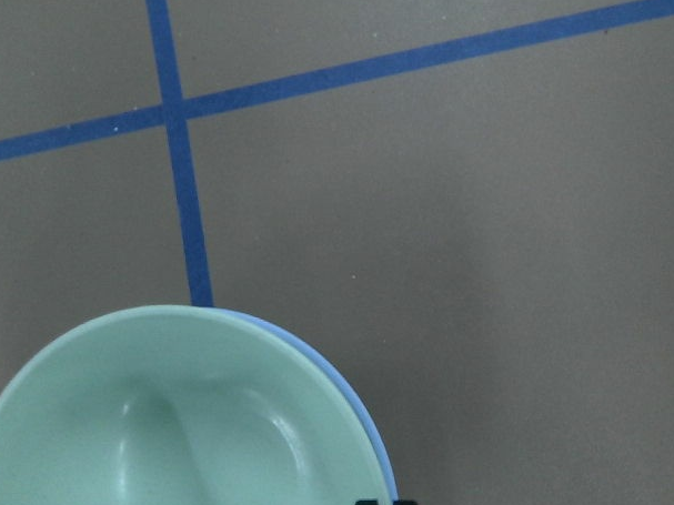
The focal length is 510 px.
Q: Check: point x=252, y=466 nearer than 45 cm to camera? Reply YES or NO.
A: YES
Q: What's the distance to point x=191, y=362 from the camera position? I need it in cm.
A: Roughly 18.8 cm from the viewpoint.
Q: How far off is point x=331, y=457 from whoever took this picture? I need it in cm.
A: It's about 18.6 cm away.
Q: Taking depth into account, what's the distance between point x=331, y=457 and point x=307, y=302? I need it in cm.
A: About 6.8 cm apart.
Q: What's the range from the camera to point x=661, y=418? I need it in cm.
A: 21.0 cm from the camera.
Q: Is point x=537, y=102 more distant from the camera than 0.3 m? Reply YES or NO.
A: NO
